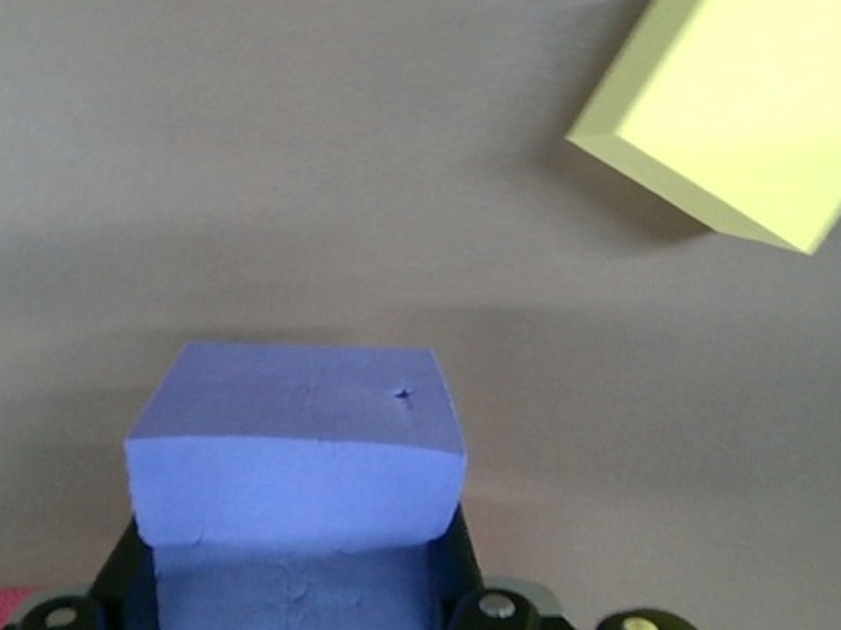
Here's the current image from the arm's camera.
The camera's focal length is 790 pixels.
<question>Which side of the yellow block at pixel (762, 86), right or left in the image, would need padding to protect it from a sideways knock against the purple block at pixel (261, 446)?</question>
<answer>left</answer>
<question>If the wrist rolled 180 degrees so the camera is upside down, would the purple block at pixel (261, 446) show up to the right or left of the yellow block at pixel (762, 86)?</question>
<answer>right</answer>
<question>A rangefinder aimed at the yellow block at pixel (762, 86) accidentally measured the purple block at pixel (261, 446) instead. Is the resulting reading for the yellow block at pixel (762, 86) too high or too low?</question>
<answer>too low</answer>
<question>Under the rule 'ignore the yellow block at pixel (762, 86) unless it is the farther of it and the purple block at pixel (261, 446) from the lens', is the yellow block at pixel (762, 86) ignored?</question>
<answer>no</answer>
